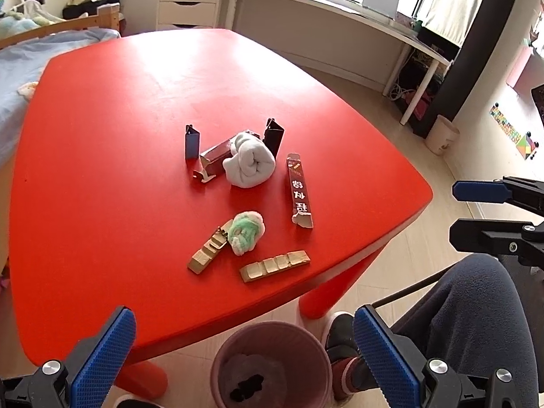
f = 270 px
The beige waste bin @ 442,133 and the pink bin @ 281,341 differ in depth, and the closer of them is the pink bin.
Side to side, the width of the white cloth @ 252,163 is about 40 millimetres.
